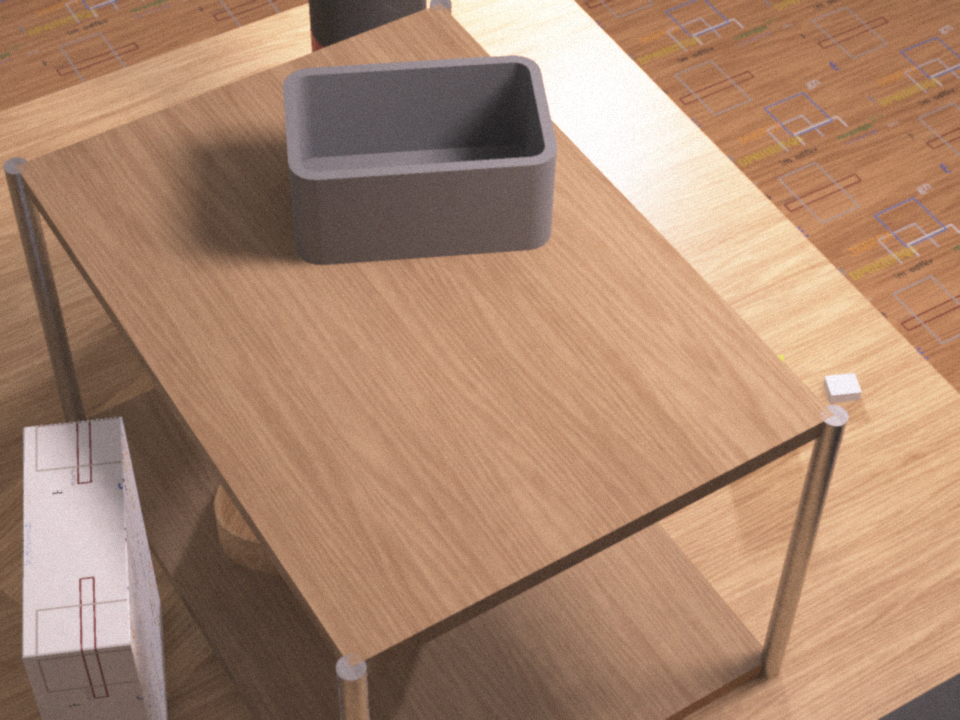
Q: the camera and the box seen at (x=88, y=578) less than 2m apart?
[A] Yes
[B] No
A: A
Q: Is it more than 0.7m from the camera to point (x=166, y=99)?
[A] No
[B] Yes
A: B
Q: Depth to the block seen at (x=842, y=388), please.
[A] 1.360m
[B] 0.623m
[C] 0.286m
A: A
Q: Which is further off, point (x=22, y=78) or the bin seen at (x=417, y=133)?
[A] point (x=22, y=78)
[B] the bin seen at (x=417, y=133)
A: A
Q: Please determine whether point (x=187, y=159) is closer to the camera than point (x=875, y=234).
[A] No
[B] Yes
A: B
Q: What is the distance between the camera and point (x=198, y=531)?
[A] 0.200m
[B] 1.262m
[C] 0.683m
[D] 0.370m
A: B
Q: How much distance lies between the box seen at (x=88, y=578) and the bin seen at (x=417, y=133), point to point?
[A] 0.334m
[B] 0.228m
A: A
